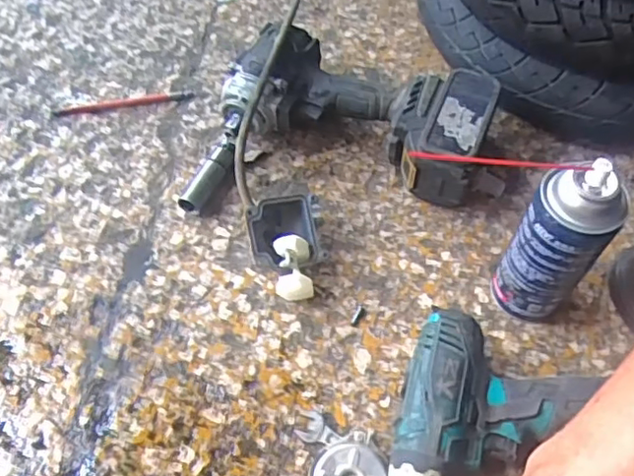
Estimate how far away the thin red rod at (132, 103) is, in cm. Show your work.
Edge pixels: (52, 113), (194, 93)
Physical size ≈ 15.0 cm
Size in the image = √((194 − 52)² + (113 − 93)²) = 143 px
Focal length ≈ 610 px
Depth = focal length × physical size ÷ size in the image = 610 × 15.0 ÷ 143 = 64.0 cm
